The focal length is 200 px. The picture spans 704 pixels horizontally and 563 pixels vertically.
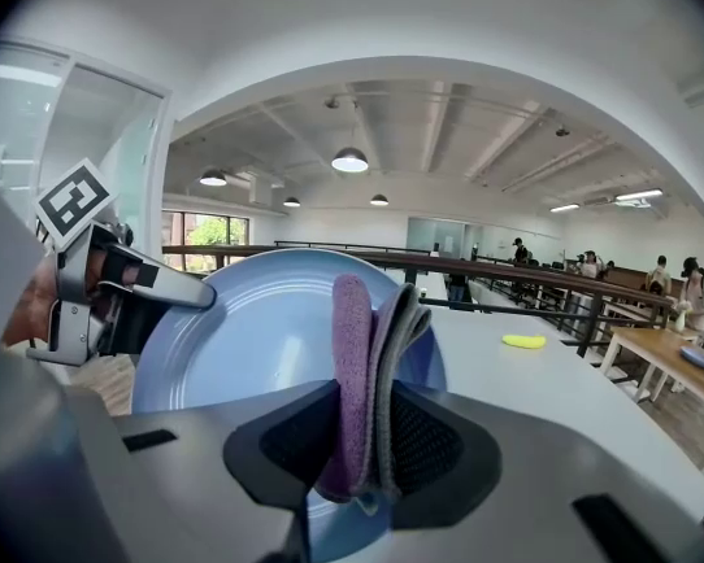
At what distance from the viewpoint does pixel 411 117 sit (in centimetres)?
332.7

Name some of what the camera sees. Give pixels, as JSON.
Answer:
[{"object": "folded purple cloth", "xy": [355, 335]}]

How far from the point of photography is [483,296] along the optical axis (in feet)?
14.206

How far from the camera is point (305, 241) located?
7155 millimetres

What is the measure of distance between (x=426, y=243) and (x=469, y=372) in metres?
6.595

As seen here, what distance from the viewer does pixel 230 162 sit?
4436 mm

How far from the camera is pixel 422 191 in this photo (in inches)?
233.86

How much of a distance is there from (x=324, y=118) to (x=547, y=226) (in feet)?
24.294

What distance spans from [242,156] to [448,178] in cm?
627.5

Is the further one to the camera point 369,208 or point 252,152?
point 369,208

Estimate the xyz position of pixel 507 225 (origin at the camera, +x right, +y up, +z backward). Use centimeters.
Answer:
(518.2, 195.1, -537.4)

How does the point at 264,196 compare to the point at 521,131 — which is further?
the point at 264,196

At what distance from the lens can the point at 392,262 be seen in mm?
1010

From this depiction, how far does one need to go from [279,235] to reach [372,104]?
5.491m

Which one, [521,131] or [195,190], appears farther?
[195,190]

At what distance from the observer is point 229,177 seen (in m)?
4.164

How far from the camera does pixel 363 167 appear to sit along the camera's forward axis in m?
2.668

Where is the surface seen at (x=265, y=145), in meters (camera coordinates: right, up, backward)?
(-2.238, 3.441, -4.285)
